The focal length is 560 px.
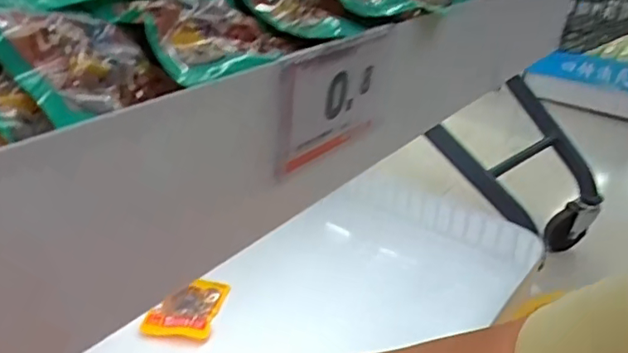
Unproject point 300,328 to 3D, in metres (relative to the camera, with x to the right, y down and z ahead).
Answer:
(-0.021, 0.239, 0.881)

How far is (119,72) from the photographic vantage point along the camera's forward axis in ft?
0.77

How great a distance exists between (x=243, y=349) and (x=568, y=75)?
47.18 inches

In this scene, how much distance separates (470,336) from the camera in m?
0.32

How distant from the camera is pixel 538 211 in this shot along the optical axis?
1.06 metres

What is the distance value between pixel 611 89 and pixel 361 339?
1.02 meters

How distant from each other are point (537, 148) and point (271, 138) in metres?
0.80

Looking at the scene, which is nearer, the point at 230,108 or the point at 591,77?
the point at 230,108

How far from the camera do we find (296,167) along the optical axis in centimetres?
29.0

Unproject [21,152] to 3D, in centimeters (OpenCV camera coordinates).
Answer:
(-8.9, -0.7, 17.1)

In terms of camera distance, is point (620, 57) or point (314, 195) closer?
point (314, 195)

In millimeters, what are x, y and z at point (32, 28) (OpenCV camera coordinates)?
(-118, -62, 235)

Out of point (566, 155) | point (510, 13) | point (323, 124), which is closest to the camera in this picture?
point (323, 124)

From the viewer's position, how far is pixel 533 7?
1.760ft

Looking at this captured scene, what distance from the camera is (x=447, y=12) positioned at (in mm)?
369

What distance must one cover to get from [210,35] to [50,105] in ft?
0.34

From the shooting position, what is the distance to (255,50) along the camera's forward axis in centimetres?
27.4

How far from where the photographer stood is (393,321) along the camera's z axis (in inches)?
35.59

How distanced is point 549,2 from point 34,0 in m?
0.48

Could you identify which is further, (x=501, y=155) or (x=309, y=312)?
(x=501, y=155)

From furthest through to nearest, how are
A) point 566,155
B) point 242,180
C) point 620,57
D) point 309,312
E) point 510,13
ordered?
point 620,57 > point 566,155 > point 309,312 > point 510,13 > point 242,180

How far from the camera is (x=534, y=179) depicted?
999 mm

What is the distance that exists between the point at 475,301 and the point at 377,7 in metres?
0.66
